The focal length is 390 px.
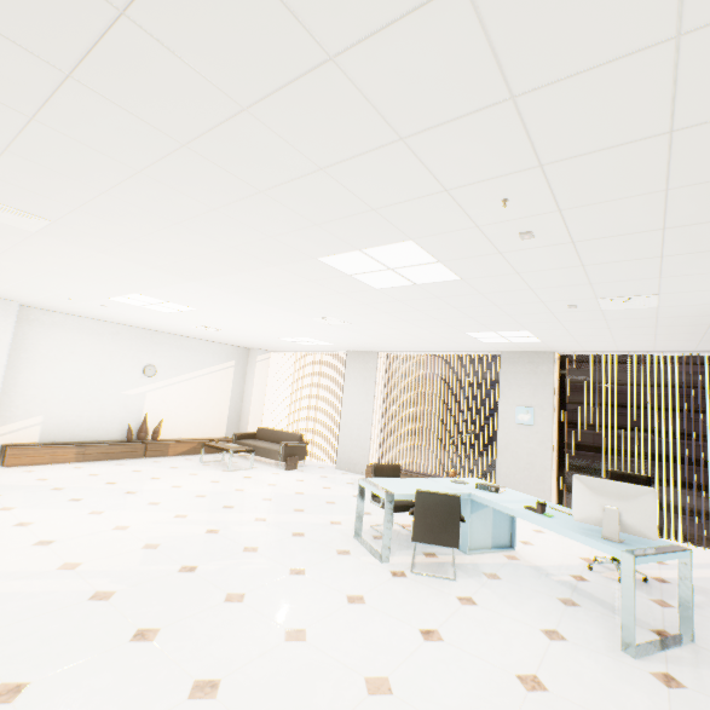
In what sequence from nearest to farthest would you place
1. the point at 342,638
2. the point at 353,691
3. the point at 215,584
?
the point at 353,691 < the point at 342,638 < the point at 215,584

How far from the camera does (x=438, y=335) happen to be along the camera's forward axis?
22.0 feet

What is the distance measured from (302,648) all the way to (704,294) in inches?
175

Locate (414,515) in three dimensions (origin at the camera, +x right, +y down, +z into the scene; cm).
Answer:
(65, 173, 422)

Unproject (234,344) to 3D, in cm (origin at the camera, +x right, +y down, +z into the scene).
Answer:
(-339, -33, 1101)

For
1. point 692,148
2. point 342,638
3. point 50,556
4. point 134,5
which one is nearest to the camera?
point 134,5

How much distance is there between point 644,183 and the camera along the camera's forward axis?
1904mm

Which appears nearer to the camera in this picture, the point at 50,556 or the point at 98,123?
the point at 98,123

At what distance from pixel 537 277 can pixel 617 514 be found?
2225 mm

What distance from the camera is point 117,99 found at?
5.61ft

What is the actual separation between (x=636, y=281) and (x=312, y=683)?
389 centimetres

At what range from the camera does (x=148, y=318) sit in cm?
787

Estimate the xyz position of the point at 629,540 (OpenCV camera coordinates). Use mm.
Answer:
(2491, 1668, 3485)

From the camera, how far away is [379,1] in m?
1.16

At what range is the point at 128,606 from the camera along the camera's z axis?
3.19m

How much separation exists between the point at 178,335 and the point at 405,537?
25.4ft

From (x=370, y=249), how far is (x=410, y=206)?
0.80 meters

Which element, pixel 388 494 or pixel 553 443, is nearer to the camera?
pixel 388 494

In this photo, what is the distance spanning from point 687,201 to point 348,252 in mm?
2212

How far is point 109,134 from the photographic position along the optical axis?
197 cm

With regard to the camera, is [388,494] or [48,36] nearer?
[48,36]

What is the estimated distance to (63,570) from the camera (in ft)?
12.1

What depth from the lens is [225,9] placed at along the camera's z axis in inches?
48.8
